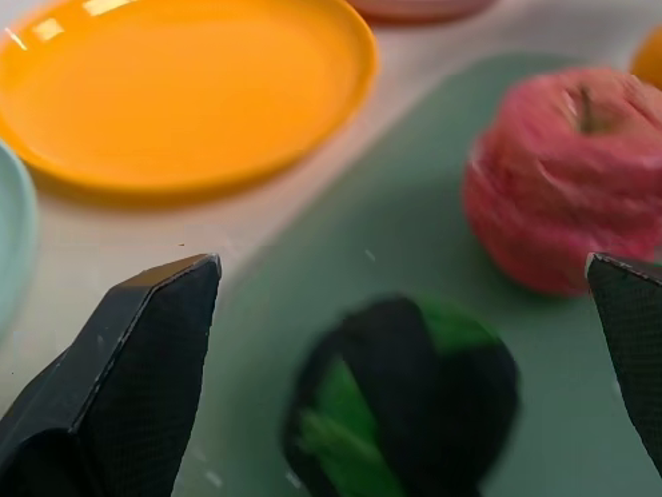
Q1. Point to the apple. If something is missing from the image, reply "n/a".
A1. (579, 178)

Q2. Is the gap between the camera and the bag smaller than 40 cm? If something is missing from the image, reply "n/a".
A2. n/a

Q3. Taking depth into account, what's the distance between pixel (434, 40) and pixel (7, 251)? Reply in plain English.
A3. distance from pixel (434, 40) to pixel (7, 251) is roughly 25.1 cm

